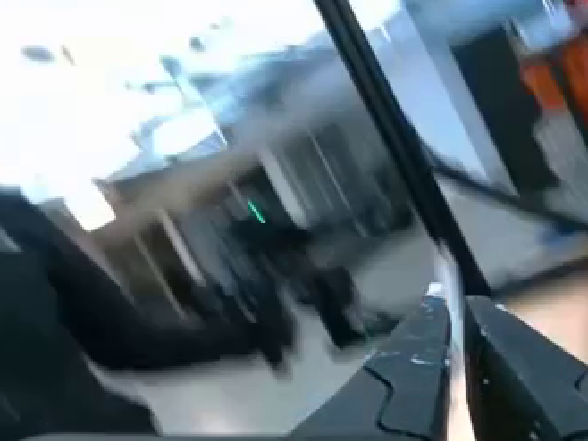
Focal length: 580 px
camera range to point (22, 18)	288.5 centimeters
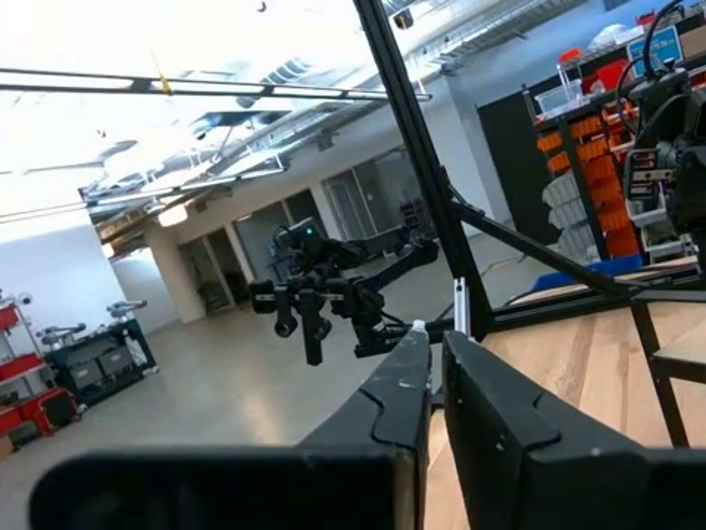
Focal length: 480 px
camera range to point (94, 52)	414.1 centimeters
